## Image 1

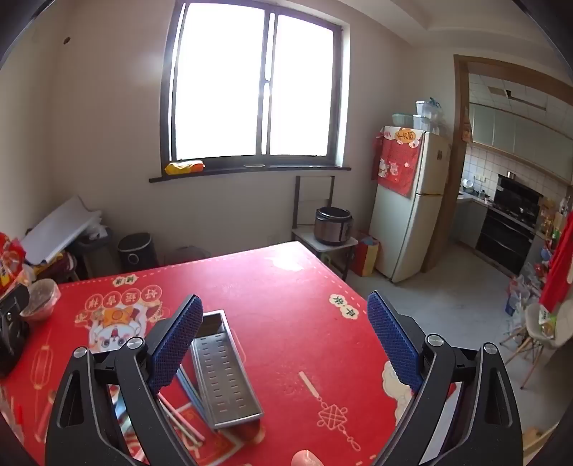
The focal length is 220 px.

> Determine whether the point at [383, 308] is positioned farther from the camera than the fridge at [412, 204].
nope
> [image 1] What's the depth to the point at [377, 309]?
approx. 4.0 inches
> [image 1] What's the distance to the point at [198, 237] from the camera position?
approx. 57.2 inches
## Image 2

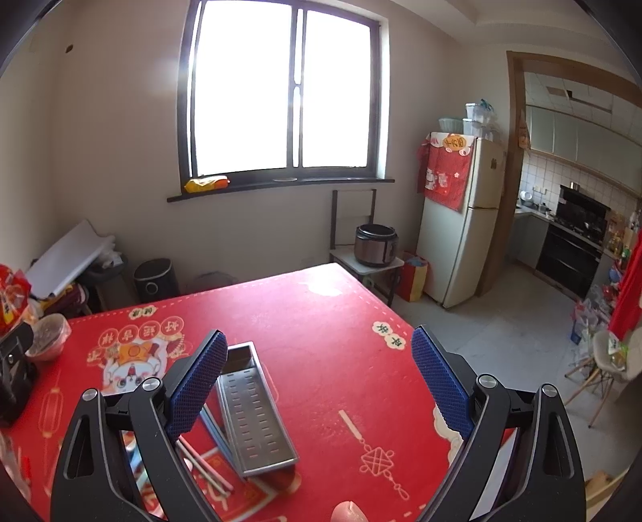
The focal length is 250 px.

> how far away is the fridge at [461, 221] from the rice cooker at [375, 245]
approx. 27.8 inches
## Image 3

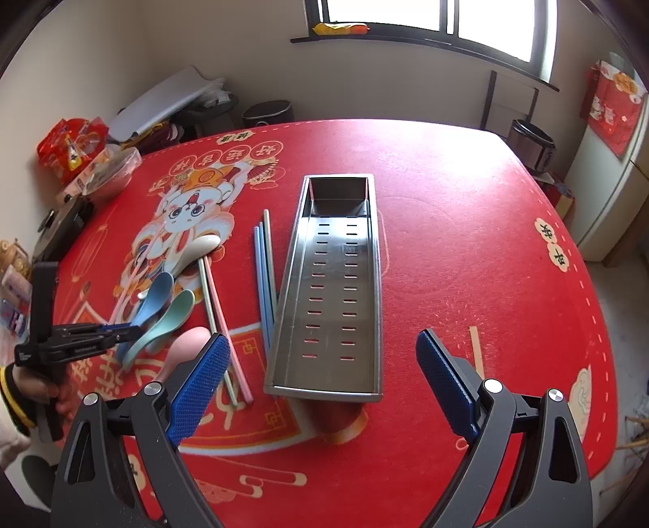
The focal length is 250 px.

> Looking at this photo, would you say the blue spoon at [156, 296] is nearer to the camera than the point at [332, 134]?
yep
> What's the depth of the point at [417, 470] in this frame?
approx. 6.4 inches
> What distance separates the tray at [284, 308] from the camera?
approx. 9.0 inches
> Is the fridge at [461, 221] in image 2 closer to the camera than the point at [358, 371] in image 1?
nope
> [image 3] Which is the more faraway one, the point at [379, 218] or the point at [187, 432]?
the point at [379, 218]
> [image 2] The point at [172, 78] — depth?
approx. 34.0 inches
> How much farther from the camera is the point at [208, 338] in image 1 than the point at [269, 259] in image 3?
6.3 inches
